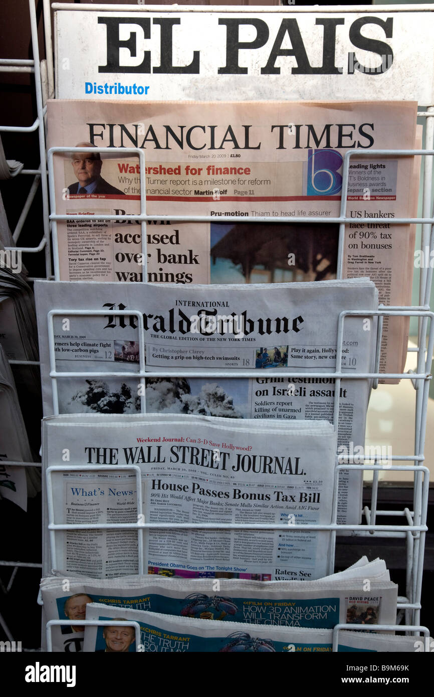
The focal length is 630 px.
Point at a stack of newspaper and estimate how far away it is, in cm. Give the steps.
Pixel: (227, 613)
Endpoints: (43, 613), (394, 613)
Apparent size = 394 - 43 = 351 px
Actual size ~ 36.0 cm
Depth = focal length * actual size / apparent size = 630 * 36.0 / 351 = 64.6 cm
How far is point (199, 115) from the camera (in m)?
0.615
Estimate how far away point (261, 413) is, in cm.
65.2
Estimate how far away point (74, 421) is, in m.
0.639
